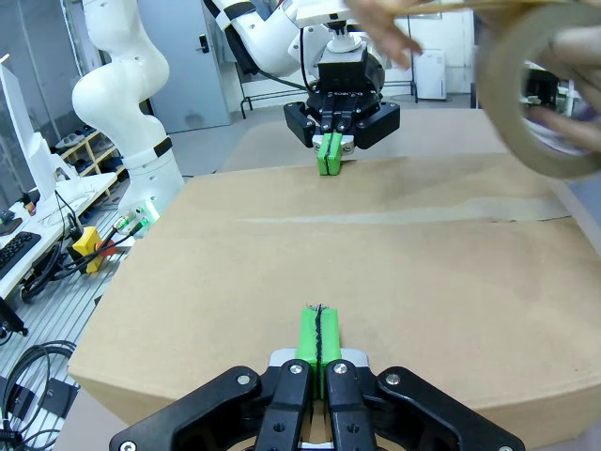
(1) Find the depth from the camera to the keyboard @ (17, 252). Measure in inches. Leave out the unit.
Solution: 26.2
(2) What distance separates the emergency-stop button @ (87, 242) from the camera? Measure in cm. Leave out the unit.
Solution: 64.5
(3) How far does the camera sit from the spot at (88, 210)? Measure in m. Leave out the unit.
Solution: 0.926
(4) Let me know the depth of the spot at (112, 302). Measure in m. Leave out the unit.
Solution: 0.211
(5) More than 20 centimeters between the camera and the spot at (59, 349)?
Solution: Yep.
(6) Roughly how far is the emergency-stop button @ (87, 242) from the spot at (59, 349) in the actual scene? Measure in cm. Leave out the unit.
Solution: 26.1
